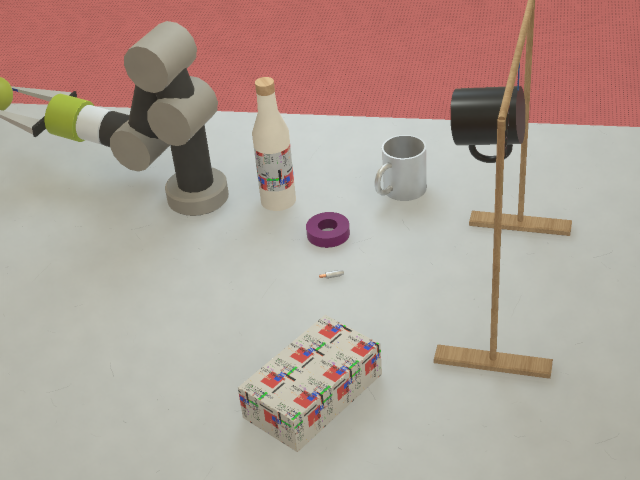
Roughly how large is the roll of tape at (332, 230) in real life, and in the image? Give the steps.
Physical span ≈ 6.9 cm
Edge pixels: (306, 230), (349, 230)
Span in pixels = 349 − 306 = 43 px
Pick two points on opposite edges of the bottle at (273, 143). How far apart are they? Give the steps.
Physical span ≈ 5.7 cm
Edge pixels: (254, 146), (289, 141)
Span in pixels = √((289 − 254)² + (146 − 141)²) = 35 px
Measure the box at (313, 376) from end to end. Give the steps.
Physical span ≈ 18.7 cm
Edge pixels: (259, 427), (360, 333)
Span in pixels = √((360 − 259)² + (427 − 333)²) = 138 px
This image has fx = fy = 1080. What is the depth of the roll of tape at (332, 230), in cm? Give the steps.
Depth = focal length × physical span ÷ span in pixels = 1080 × 6.9 ÷ 43 = 173.3 cm
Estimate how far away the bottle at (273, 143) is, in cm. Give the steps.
Depth = focal length × physical span ÷ span in pixels = 1080 × 5.7 ÷ 35 = 175.9 cm
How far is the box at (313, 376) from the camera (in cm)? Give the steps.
Depth = focal length × physical span ÷ span in pixels = 1080 × 18.7 ÷ 138 = 146.3 cm
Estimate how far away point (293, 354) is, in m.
1.459
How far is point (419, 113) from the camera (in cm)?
337.9
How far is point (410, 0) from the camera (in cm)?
399.9
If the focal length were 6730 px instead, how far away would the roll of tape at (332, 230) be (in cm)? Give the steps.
Depth = focal length × physical span ÷ span in pixels = 6730 × 6.9 ÷ 43 = 1079.9 cm
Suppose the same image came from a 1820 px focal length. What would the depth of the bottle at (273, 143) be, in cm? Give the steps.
Depth = focal length × physical span ÷ span in pixels = 1820 × 5.7 ÷ 35 = 296.4 cm
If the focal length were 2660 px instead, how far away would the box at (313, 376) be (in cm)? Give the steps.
Depth = focal length × physical span ÷ span in pixels = 2660 × 18.7 ÷ 138 = 360.4 cm
